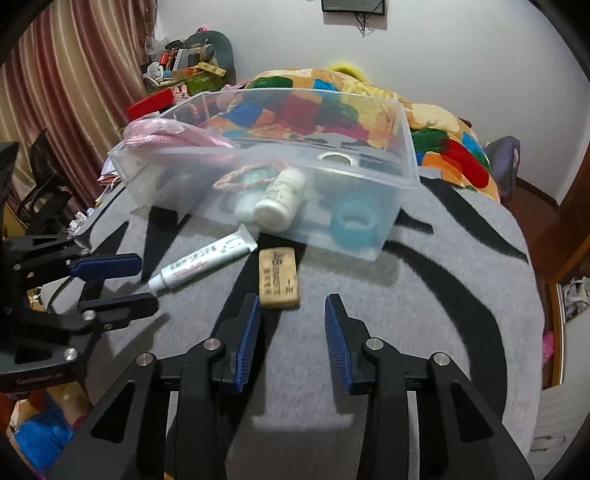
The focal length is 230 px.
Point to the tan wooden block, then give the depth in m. 278,278, 0.14 m
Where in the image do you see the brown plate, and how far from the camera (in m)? no brown plate in view
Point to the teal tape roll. 355,223
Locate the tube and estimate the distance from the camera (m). 204,262, 0.15 m
